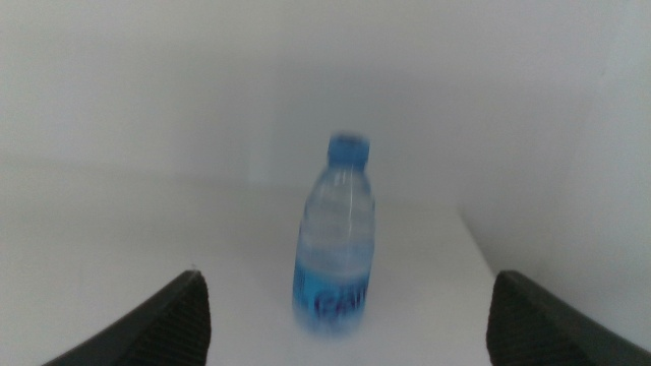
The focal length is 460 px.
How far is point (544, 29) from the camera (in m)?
0.559
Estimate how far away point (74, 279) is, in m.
0.419
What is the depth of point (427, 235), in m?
0.588
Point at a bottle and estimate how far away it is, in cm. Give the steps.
Location: (336, 244)
Edges: (324, 331), (350, 135)
Apparent size = √((350 − 324)² + (331 − 135)²) = 198 px
Actual size ≈ 16.4 cm
Depth = focal length × actual size / apparent size = 460 × 16.4 / 198 = 38.1 cm
